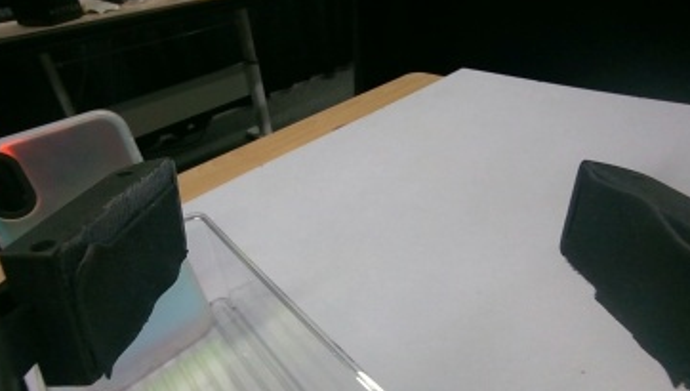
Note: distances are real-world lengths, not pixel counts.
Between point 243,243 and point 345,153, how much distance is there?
16.9 cm

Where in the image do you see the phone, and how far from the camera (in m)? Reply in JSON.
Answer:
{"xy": [56, 168], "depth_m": 0.202}

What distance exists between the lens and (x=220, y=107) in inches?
90.48

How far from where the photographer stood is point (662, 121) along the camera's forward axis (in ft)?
1.511

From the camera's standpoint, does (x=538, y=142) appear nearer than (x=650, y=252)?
No

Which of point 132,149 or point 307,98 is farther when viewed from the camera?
point 307,98

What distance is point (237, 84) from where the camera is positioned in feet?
6.098

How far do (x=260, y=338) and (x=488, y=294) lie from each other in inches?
6.02

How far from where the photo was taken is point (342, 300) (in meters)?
0.285

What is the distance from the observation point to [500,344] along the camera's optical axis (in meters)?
0.245

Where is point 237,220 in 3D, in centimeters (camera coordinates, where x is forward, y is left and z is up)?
(37.4, 9.7, -2.2)

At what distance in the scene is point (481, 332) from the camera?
0.830 feet

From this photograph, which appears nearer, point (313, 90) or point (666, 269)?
point (666, 269)

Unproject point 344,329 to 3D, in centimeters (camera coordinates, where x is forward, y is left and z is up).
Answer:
(26.4, 0.1, -8.5)

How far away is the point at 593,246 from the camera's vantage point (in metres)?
0.083

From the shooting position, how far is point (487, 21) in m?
1.068

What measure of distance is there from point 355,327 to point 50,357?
0.217m

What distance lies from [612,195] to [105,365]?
94mm
